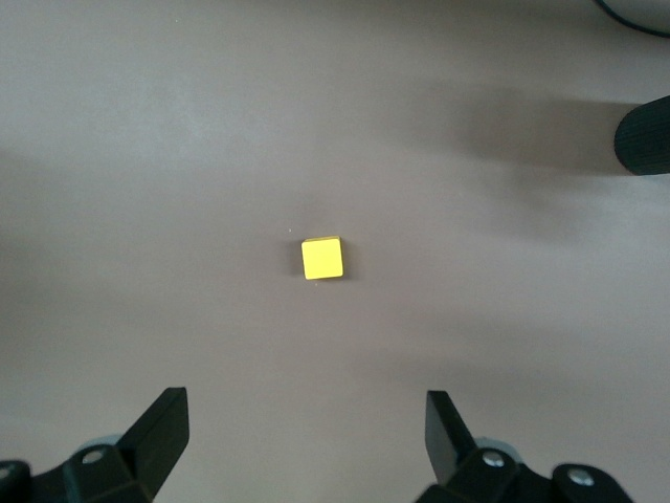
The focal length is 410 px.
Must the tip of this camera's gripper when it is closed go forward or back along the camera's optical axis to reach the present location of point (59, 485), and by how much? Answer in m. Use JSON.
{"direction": "back", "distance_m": 0.063}

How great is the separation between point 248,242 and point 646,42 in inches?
23.66

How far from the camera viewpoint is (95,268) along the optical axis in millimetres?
586

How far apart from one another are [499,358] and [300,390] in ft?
0.97

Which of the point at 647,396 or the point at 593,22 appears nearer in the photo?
the point at 593,22

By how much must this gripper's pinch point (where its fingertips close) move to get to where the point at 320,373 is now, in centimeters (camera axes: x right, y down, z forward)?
(-1.4, 11.8, 43.4)

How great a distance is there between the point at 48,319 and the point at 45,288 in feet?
0.15

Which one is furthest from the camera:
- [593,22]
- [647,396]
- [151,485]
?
[647,396]

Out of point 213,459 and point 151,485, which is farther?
point 213,459

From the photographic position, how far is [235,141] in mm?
561

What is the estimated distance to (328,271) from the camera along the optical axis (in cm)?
52.7

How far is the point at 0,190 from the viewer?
1.885 feet

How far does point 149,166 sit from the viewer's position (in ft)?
1.86

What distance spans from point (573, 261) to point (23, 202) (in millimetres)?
790

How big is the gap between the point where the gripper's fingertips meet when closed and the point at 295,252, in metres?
0.42

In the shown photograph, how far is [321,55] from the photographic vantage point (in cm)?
54.5

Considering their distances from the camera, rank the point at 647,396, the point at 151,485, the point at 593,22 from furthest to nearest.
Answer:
the point at 647,396
the point at 593,22
the point at 151,485

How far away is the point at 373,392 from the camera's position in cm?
60.0

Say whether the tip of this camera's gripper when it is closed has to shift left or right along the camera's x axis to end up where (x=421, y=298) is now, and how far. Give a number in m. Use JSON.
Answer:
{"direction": "right", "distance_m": 0.131}

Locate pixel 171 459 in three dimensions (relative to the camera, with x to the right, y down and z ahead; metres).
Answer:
(-0.055, 0.068, 0.133)

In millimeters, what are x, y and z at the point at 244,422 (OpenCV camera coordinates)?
(-141, 256, 610)

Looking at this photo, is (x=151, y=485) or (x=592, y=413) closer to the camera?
(x=151, y=485)

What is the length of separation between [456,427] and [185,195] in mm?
532

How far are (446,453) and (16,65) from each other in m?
0.72

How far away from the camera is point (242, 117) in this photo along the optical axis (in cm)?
55.7

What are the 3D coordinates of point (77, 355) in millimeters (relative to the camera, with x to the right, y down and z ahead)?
(-390, 154, 602)

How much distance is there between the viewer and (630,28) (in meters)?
0.53
